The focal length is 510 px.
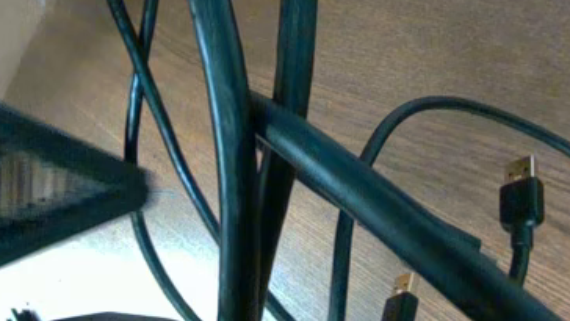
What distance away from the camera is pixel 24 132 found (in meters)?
0.16

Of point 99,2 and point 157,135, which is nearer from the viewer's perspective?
point 157,135

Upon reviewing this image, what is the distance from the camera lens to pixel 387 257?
316mm

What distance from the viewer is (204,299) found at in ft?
1.29

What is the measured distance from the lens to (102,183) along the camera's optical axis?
0.596ft

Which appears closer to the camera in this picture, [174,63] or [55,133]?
[55,133]

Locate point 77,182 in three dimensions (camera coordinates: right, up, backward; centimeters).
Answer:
(-7.4, -0.8, -17.6)

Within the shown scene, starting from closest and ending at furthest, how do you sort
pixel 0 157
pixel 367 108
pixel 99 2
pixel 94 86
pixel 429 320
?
pixel 0 157 → pixel 429 320 → pixel 367 108 → pixel 94 86 → pixel 99 2

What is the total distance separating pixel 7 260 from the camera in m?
0.16

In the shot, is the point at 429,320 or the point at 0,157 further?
the point at 429,320

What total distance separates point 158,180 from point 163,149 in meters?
0.03

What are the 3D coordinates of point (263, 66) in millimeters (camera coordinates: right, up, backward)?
(-19, 80, -436)

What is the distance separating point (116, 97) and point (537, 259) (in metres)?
0.46

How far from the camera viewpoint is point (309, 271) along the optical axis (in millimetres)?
345

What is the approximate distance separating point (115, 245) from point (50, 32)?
0.42 m

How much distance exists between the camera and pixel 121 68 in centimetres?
58.1

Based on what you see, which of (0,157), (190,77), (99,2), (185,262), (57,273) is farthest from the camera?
(99,2)

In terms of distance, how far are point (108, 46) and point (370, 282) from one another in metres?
0.46

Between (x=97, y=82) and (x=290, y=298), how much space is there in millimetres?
396

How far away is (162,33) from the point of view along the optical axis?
55.2 cm

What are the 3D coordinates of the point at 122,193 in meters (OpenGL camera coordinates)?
(-0.061, -0.012, -0.187)

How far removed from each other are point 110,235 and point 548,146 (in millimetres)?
387

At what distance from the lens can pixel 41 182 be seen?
16.8cm
